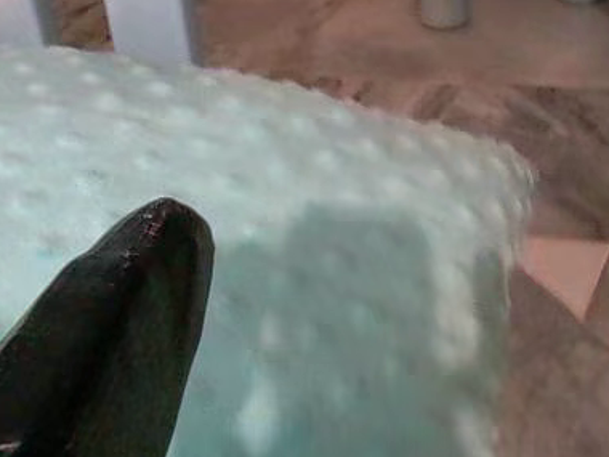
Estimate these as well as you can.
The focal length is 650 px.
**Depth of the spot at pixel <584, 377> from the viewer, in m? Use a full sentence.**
In camera coordinates, the spot at pixel <584, 377> has a depth of 0.602 m.

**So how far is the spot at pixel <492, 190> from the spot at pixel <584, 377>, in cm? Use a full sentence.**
A string stretched from the spot at pixel <492, 190> to the spot at pixel <584, 377> would measure 43.0 cm.

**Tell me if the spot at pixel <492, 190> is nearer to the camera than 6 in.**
No

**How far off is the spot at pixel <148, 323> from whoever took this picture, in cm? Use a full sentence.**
From the viewpoint of this photo, the spot at pixel <148, 323> is 8.0 cm away.

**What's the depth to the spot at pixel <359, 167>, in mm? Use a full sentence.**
The depth of the spot at pixel <359, 167> is 223 mm.

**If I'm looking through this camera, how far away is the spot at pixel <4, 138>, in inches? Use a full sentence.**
Along the camera's viewing axis, the spot at pixel <4, 138> is 8.1 in out.

